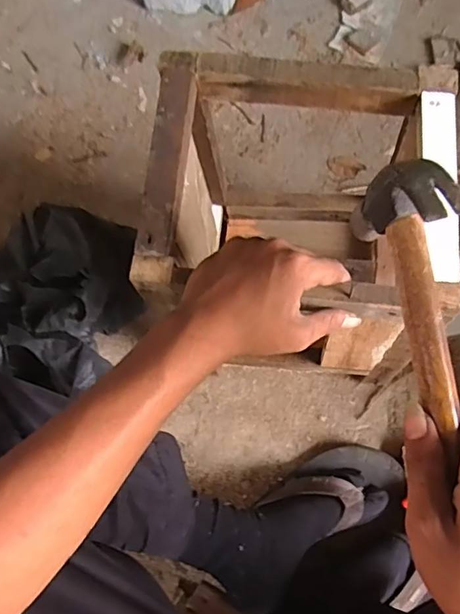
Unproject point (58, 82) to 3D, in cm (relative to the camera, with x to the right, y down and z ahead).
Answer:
(-26.8, -34.6, 92.9)

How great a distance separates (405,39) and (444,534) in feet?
2.839

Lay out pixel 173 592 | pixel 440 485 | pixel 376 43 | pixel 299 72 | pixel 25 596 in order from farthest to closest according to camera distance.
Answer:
pixel 376 43 → pixel 173 592 → pixel 299 72 → pixel 25 596 → pixel 440 485

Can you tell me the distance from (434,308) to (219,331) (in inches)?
5.71

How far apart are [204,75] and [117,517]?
40.9 centimetres

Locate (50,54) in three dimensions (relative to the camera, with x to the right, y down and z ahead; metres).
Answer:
(-0.283, -0.394, 0.947)

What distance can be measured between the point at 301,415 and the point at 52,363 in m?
0.328

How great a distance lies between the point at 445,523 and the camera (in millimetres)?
240

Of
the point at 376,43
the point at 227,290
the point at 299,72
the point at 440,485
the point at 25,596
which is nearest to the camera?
the point at 440,485

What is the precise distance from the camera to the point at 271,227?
70.0cm

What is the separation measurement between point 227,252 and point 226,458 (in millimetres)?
394

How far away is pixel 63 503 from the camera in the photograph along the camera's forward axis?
302 millimetres

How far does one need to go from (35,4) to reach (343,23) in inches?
20.03

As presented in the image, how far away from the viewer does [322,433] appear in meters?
0.700

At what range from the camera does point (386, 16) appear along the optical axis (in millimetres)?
914

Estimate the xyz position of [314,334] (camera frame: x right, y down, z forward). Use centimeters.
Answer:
(6.4, 2.2, 38.8)

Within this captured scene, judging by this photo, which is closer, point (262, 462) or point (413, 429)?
point (413, 429)

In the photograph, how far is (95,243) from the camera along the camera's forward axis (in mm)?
661

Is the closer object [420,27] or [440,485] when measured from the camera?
[440,485]

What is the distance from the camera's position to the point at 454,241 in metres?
0.406

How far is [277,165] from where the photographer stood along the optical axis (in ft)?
2.776

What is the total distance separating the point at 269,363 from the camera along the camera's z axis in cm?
60.9

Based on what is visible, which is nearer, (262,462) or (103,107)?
(262,462)
